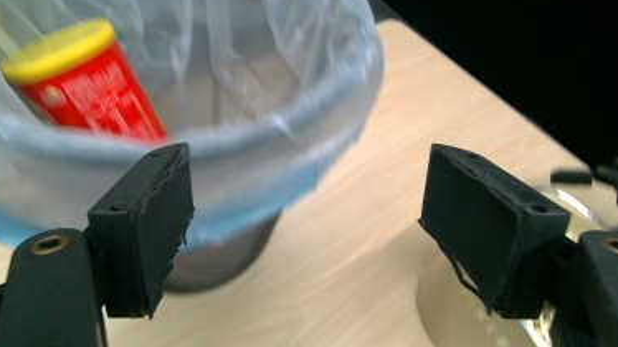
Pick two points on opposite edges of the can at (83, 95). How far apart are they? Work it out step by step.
Actual size ~ 5.8 cm
Opposite edges: (46, 115), (133, 71)
Size in the image = sqrt((133 - 46)**2 + (115 - 71)**2) = 97 px
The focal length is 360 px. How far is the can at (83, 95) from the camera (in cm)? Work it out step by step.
Depth = focal length * actual size / size in the image = 360 * 5.8 / 97 = 21.5 cm
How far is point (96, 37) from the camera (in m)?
0.21
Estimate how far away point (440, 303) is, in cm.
35.1
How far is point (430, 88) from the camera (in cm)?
61.0
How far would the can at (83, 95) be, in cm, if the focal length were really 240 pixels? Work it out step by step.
Depth = focal length * actual size / size in the image = 240 * 5.8 / 97 = 14.4 cm
